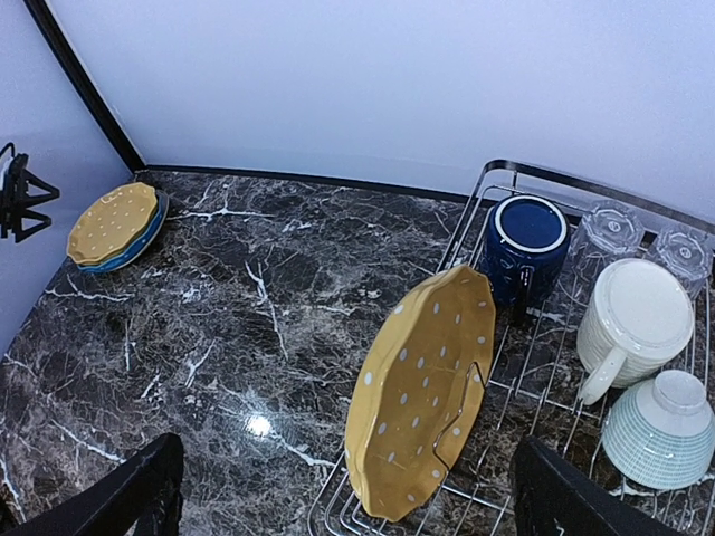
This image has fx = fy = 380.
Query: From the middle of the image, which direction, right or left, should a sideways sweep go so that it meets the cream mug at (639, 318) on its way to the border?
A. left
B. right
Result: B
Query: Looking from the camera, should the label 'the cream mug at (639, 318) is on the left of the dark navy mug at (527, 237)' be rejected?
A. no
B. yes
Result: B
